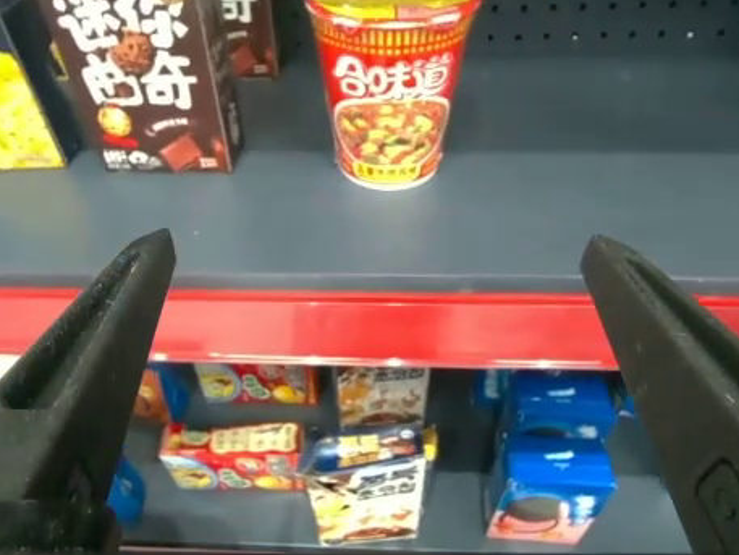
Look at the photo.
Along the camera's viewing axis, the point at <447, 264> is 28 centimeters out.
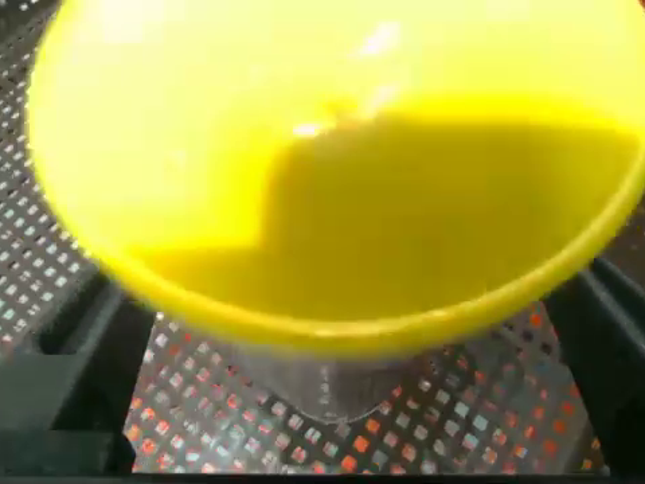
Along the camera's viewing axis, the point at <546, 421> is 22 centimeters out.
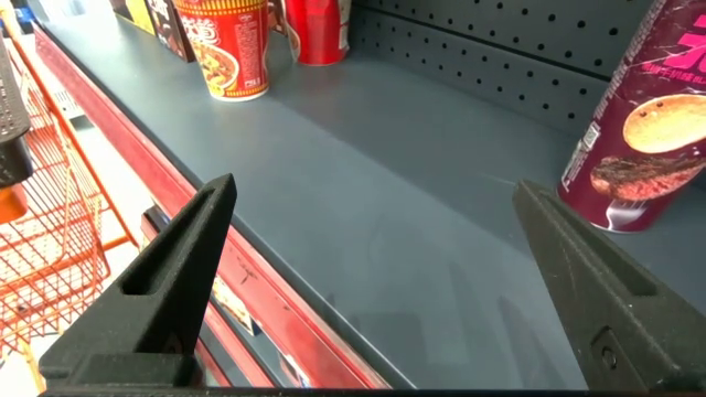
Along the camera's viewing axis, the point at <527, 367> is 20 centimeters out.
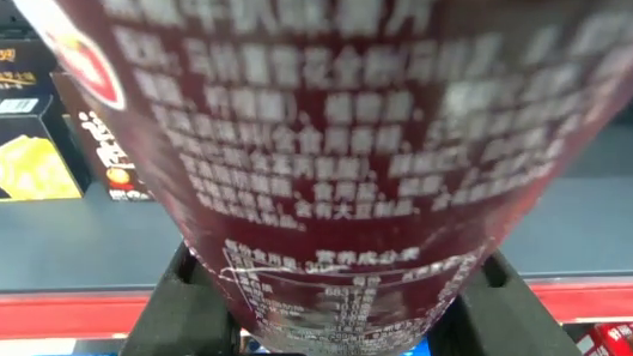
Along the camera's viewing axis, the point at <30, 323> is 32 centimeters out.
